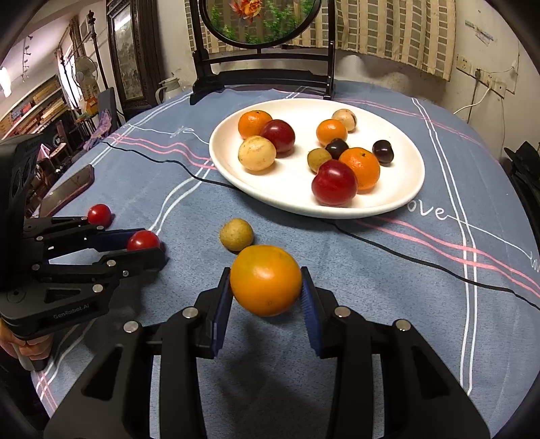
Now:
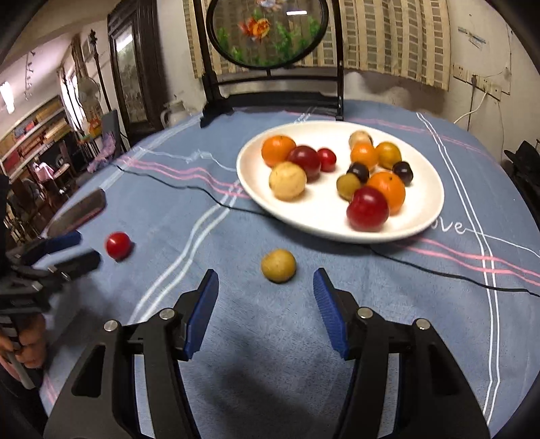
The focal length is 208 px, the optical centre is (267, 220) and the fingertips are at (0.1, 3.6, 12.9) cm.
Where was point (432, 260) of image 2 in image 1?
[404, 244]
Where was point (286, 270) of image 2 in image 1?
[241, 239]
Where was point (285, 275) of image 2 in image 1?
[240, 245]
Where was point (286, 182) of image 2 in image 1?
[253, 154]
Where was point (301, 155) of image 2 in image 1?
[273, 129]
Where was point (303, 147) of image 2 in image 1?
[278, 121]
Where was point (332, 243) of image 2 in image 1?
[295, 216]
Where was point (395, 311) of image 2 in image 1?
[353, 293]
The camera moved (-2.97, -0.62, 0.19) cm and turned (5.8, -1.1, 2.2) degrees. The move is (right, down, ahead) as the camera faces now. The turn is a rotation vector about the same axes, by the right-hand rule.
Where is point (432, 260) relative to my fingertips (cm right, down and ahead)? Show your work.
In image 1: (404, 244)
Lens distortion: too large to triangulate
Depth by eye ≈ 14.3 cm
Right of the camera ≈ 15.1 cm
Down from the camera ≈ 3.7 cm
Offset = (right, down, depth) − fingertips = (15.1, 3.7, 14.3) − (0.1, 3.6, 12.9) = (15.0, 0.1, 1.4) cm
Between the fingers? no
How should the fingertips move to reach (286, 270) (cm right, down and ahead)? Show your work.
In image 1: (241, 239)
Lens distortion: small
With the camera's turn undone = (241, 239) rotated by (-5.8, 1.1, -2.2) degrees = (246, 261)
Parallax in x = 246 − 286 = -40 px
Pixels from centre = 246 − 267 = -21 px
Depth = (focal length × move right − pixels from centre × move ahead) ÷ parallax = (208 × (-2.97) − (-21) × 0.19) ÷ (-40) = (-617.76 − (-3.99)) ÷ (-40) = -613.77 ÷ (-40) = 15.3 cm
Right of the camera = (x − centre x) × depth ÷ focal length = (286 − 267) × 15.3 ÷ 208 = 1.4 cm
Down from the camera = (y − centre y) × depth ÷ focal length = (270 − 220) × 15.3 ÷ 208 = 3.7 cm
Offset = (right, down, depth) − fingertips = (1.4, 3.7, 15.3) − (0.1, 3.6, 12.9) = (1.3, 0.1, 2.4) cm
Between the fingers? no
